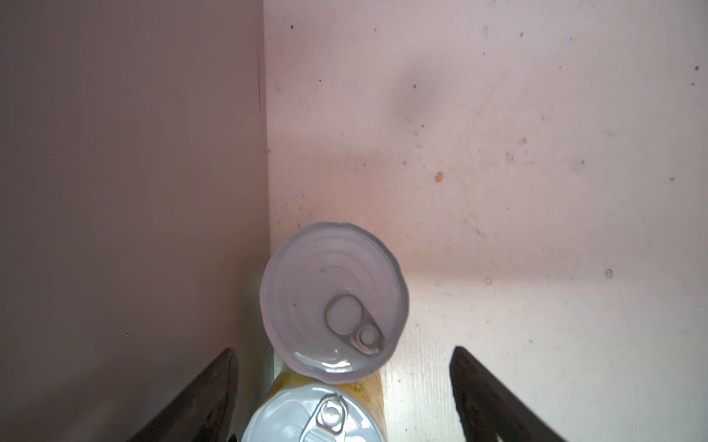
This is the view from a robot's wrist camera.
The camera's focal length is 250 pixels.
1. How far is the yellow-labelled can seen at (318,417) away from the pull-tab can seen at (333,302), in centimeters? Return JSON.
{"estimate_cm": 5.3}
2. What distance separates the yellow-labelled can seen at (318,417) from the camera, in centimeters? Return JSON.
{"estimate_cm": 12.3}
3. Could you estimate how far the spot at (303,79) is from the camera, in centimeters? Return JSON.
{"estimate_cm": 19.8}
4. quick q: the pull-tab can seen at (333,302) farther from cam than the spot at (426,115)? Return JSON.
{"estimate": false}
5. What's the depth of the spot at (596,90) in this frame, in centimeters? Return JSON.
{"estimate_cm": 17.5}
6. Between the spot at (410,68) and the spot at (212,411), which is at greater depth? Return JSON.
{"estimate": "spot at (410,68)"}
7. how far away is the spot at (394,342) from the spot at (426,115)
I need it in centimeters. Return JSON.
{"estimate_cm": 15.1}
